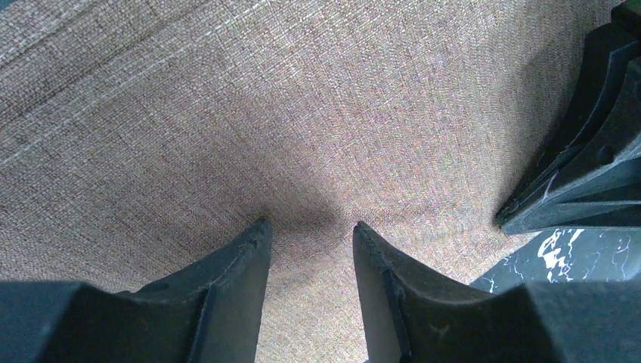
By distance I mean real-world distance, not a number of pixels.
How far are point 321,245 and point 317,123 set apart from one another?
0.217 feet

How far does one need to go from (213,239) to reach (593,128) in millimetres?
192

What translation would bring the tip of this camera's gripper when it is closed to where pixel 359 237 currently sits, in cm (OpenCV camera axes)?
(2.0, 0.3, -2.1)

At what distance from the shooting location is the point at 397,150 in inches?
6.14

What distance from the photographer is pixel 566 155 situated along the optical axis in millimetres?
172

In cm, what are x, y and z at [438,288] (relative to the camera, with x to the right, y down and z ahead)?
(2.7, 2.2, 7.0)

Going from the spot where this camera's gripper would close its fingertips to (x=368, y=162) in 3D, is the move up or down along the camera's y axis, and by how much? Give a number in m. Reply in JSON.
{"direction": "up", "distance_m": 0.028}

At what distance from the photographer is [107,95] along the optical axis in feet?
0.336

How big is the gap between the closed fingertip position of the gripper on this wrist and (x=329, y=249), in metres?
0.031

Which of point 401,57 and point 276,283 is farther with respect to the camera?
point 276,283

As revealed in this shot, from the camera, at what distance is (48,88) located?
9.6cm

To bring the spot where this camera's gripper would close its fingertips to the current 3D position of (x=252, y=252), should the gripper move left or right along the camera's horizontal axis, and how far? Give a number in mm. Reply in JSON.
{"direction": "left", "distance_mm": 18}

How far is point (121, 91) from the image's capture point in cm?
10.3

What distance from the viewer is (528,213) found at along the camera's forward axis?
0.633 ft

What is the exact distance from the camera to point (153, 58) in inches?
4.02

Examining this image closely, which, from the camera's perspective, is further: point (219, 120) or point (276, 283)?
point (276, 283)

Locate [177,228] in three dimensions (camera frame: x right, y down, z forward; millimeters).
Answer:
(-57, 18, 134)

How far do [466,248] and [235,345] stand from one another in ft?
0.575

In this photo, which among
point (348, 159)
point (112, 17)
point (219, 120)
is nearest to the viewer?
point (112, 17)

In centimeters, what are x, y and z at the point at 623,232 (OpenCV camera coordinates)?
(30.1, 4.6, 31.4)

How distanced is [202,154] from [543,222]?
0.200 metres

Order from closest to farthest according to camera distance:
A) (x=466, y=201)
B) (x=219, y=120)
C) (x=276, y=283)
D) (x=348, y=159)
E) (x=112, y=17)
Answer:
(x=112, y=17)
(x=219, y=120)
(x=348, y=159)
(x=276, y=283)
(x=466, y=201)

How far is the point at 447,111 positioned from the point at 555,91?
0.244ft

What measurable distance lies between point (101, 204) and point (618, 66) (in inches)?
8.72

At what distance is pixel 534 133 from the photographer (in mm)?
189

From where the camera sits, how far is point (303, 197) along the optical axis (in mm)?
150

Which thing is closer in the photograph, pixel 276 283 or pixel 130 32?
pixel 130 32
